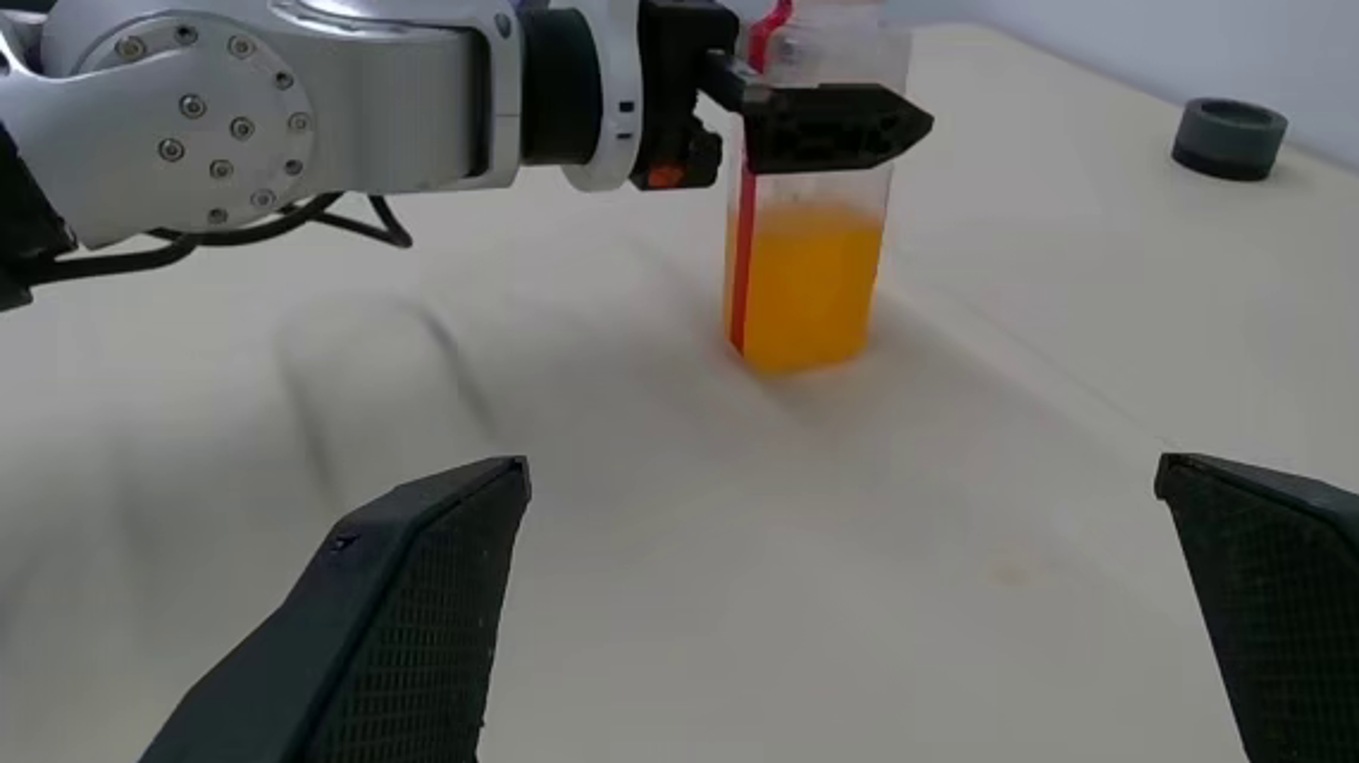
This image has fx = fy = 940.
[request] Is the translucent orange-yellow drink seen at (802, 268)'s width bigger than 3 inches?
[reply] No
